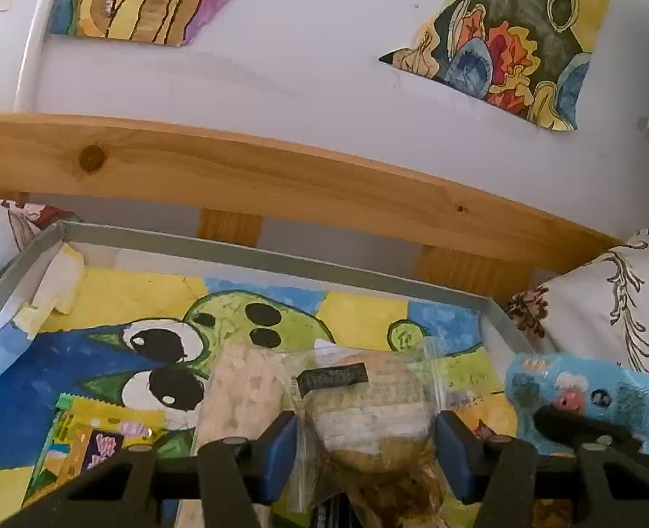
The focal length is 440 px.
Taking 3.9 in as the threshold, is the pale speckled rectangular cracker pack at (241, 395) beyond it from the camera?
Yes
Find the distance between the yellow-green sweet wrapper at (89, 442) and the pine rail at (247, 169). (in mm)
203 mm
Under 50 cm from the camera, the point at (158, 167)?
Yes
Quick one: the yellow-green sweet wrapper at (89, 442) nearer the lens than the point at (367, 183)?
Yes
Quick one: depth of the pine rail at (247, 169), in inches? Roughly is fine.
12 in
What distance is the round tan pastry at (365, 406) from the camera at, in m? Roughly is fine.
0.14 m
